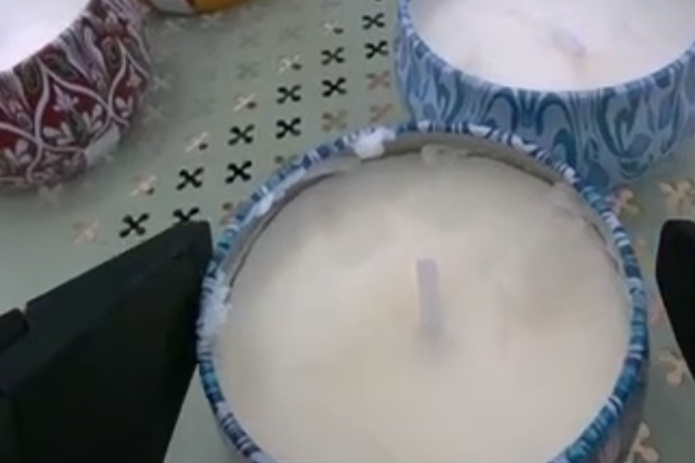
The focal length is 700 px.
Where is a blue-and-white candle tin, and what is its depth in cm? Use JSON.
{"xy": [416, 325], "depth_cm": 10.3}
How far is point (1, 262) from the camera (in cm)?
16.4
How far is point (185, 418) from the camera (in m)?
0.134
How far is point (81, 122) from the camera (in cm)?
15.3
